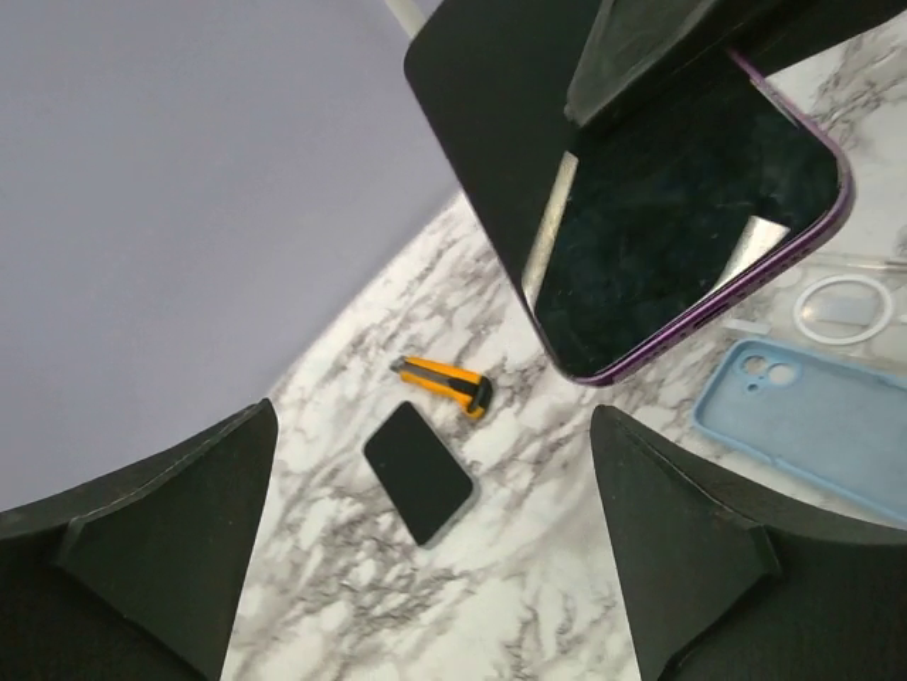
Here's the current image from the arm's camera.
Tell me the distance from the camera to the blue case @ x=819, y=417. In millimeters, please. -> Roughly 332 millimeters.
Would the phone @ x=427, y=483 make it through a 100 millimeters-wide passage? (Y/N) -> Y.
How distant is the phone @ x=427, y=483 from the blue case @ x=819, y=417, in millimeters? -> Roughly 294 millimeters.
What's the camera depth reading for the phone @ x=427, y=483, in millimeters? -> Roughly 477 millimeters.
